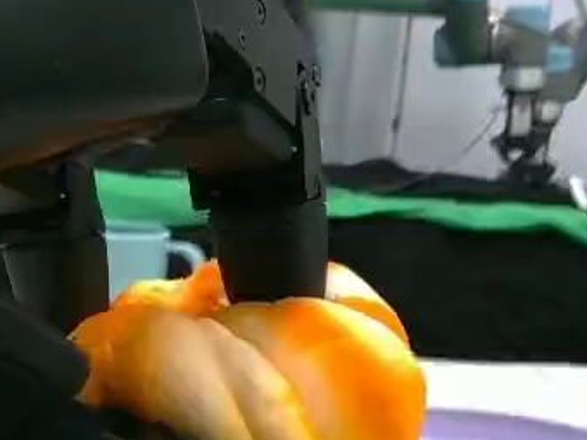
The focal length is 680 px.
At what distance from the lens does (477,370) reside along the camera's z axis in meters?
0.542

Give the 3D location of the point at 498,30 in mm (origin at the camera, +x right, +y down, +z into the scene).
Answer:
(342, -320, 1228)

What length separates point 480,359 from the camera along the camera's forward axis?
0.812 meters

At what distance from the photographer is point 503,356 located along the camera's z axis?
0.812 metres

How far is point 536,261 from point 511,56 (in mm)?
528

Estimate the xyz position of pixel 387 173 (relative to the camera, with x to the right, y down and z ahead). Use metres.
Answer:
(0.166, -0.082, 1.268)

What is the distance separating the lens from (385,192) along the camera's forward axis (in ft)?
3.635

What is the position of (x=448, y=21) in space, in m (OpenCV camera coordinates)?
(0.260, -0.338, 1.234)

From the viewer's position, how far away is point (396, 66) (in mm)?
2069

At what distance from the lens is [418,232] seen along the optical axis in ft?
2.703

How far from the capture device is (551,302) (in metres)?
0.812

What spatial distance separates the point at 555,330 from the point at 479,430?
0.500m

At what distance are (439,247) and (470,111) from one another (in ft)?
4.196

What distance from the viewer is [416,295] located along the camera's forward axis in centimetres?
81.5

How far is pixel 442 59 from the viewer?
128.2cm
